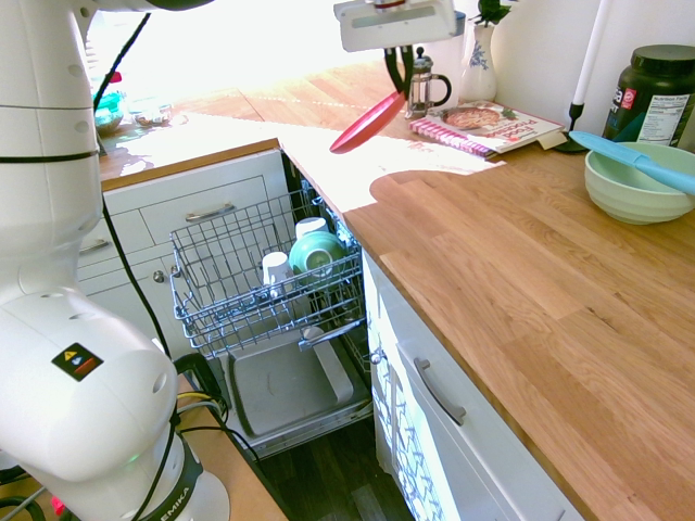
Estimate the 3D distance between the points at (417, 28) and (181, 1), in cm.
52.0
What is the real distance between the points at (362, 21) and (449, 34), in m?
0.149
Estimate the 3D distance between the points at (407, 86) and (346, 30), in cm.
14.3
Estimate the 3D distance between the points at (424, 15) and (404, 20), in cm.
3.2
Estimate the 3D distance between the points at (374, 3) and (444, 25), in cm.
12.4
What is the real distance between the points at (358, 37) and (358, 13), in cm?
3.7
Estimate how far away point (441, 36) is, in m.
0.695
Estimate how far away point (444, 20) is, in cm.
67.7
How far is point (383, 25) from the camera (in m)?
0.710
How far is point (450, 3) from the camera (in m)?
0.658
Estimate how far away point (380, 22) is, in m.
0.711
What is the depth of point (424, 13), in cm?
68.3
